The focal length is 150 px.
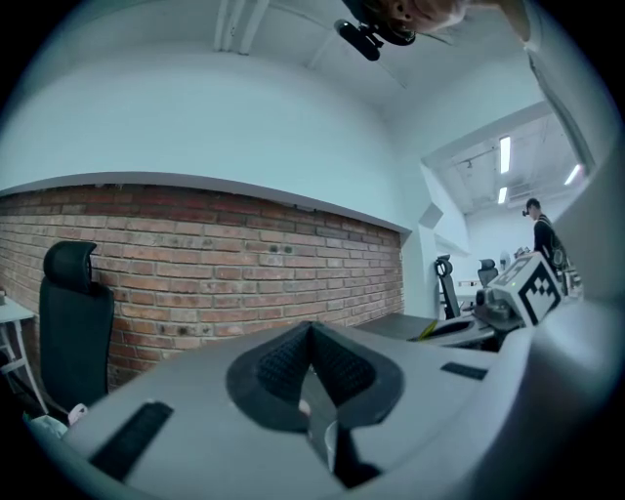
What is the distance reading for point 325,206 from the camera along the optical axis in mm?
734

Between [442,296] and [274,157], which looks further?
[442,296]

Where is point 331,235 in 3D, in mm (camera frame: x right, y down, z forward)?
(114, -79, 837)

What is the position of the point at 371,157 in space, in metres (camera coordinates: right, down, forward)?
(0.467, -0.718, 0.995)

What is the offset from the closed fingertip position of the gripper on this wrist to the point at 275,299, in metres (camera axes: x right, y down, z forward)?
(-0.168, 0.170, 0.519)

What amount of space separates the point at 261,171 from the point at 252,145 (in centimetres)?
14.1

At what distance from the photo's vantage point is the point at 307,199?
66.2 cm

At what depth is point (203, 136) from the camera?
17.28 inches

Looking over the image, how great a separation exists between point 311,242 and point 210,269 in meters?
0.48

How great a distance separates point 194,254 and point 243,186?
33.5 cm

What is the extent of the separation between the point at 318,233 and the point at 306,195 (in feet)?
0.76

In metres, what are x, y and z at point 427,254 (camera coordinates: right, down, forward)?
(1.003, 0.043, 1.088)

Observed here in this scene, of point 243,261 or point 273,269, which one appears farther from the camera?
point 273,269

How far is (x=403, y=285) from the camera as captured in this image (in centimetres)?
115.3

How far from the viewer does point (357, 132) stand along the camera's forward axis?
98.4cm

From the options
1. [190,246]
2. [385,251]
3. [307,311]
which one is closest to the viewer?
[190,246]

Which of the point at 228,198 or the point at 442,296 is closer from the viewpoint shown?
the point at 228,198

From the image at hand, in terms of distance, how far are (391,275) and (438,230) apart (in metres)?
1.11

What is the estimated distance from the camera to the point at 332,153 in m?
0.78

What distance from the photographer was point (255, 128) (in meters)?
0.56

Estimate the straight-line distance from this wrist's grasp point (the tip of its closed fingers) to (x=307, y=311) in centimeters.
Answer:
63.4

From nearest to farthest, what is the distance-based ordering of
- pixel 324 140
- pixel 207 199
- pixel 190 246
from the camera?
pixel 190 246
pixel 207 199
pixel 324 140

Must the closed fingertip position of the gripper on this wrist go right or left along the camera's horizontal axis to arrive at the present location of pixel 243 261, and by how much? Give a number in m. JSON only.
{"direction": "left", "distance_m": 0.296}

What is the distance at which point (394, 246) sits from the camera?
115.7 centimetres

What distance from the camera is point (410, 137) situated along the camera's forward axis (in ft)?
3.64

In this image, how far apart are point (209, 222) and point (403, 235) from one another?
1406 mm

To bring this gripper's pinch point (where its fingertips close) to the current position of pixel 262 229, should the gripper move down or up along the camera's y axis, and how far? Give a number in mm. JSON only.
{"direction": "up", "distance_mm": 143}
